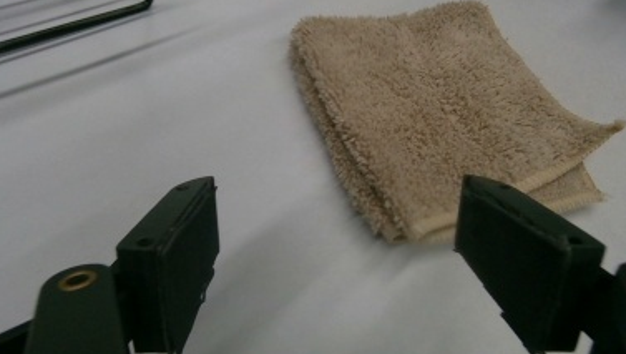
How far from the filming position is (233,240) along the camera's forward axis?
137 mm

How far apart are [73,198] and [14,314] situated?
4.2 centimetres

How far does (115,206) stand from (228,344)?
67 millimetres

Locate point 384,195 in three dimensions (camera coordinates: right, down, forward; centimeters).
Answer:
(2.8, 0.7, 14.5)

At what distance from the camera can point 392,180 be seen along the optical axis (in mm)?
148

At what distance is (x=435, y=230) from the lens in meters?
0.143

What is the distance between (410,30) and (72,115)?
0.578ft

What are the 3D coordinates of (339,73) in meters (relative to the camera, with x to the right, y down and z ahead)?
(0.013, -0.049, 0.173)

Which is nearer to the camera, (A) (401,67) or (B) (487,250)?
(B) (487,250)

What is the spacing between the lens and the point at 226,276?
0.129 meters

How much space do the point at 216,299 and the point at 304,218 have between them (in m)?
0.046

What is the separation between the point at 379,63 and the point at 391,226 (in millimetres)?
87

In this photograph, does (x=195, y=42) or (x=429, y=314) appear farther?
(x=195, y=42)

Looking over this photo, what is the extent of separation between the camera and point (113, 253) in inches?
4.93

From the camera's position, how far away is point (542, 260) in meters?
0.072

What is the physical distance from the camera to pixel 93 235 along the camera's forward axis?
127mm

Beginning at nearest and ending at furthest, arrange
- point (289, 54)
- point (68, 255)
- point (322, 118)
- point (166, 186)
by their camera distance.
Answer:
point (68, 255)
point (166, 186)
point (322, 118)
point (289, 54)

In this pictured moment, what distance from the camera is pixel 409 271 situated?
145mm

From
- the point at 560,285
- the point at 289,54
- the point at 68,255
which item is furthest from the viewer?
the point at 289,54

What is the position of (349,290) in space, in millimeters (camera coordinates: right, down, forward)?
(14, 42, 136)

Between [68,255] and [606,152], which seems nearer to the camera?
[68,255]

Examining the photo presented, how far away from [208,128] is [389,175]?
82mm

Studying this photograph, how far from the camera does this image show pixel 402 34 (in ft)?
0.659
